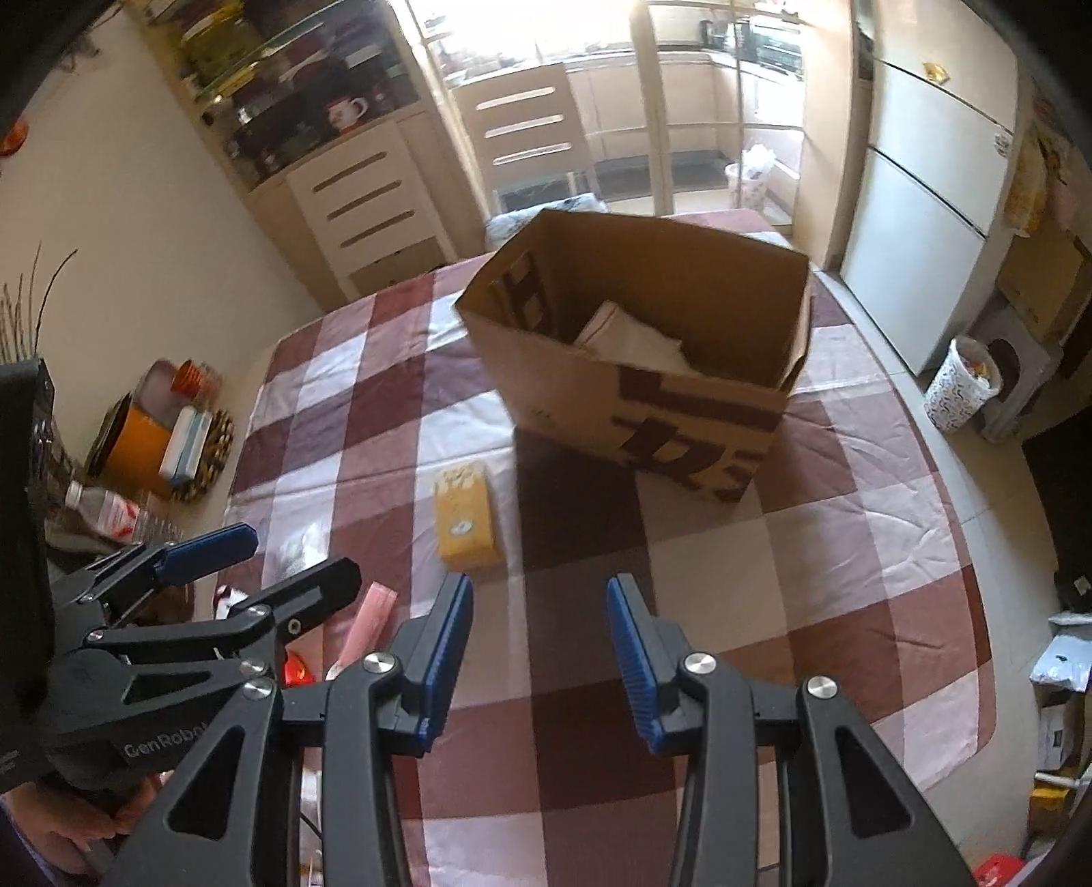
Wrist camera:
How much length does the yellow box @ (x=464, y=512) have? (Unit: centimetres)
8.7 centimetres
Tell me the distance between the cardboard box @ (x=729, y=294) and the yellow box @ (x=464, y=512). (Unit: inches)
11.2 inches
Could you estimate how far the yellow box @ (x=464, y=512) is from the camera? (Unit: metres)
0.338 metres
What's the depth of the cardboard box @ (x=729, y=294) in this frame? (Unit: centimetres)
29.7 centimetres
